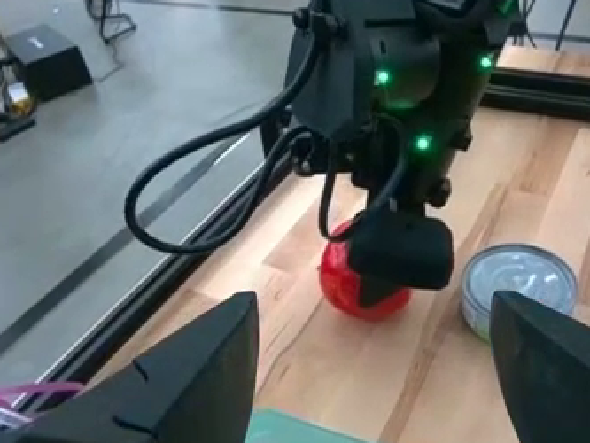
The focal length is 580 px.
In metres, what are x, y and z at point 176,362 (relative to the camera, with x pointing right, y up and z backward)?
(-0.015, -0.018, -0.076)

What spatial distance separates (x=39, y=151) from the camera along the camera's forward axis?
8.611 ft

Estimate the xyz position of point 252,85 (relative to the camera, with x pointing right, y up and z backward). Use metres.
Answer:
(-0.204, 0.667, -2.824)

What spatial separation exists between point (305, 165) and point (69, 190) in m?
2.15

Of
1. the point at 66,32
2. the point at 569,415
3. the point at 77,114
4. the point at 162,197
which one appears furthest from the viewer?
the point at 66,32

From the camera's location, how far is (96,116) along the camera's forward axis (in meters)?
2.83

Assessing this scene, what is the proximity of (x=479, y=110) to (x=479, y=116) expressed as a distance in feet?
0.05

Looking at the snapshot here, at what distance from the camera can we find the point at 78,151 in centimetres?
257.0

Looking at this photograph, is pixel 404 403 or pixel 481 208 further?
pixel 481 208

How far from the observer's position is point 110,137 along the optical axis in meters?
2.63

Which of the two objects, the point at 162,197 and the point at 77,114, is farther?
the point at 77,114

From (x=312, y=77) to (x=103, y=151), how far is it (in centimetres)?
239.9

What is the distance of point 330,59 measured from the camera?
0.28 meters

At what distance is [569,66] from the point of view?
0.72 meters

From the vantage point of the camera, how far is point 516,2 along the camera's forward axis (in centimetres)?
32.8

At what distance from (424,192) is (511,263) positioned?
12.1cm

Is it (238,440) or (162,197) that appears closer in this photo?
(238,440)

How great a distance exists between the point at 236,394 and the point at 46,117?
3.10 m

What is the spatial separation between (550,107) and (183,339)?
0.67 meters

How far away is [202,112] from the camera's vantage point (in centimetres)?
267.8

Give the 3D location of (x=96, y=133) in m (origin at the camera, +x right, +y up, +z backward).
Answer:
(-0.908, 0.405, -2.680)

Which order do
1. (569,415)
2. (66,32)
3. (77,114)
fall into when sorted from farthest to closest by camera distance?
(66,32) > (77,114) > (569,415)

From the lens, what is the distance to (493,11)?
288 millimetres
